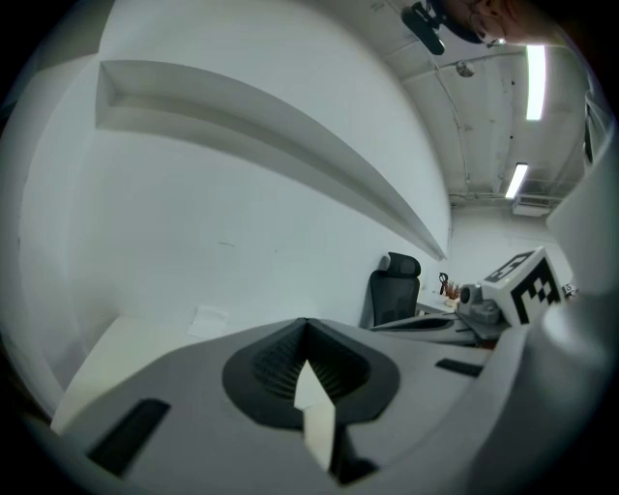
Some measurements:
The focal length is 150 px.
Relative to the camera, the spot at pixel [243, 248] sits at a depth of 44.4 centimetres.
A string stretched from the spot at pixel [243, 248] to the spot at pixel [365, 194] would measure 68.3 centimetres.
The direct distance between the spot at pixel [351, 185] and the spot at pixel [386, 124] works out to 43.0 centimetres.
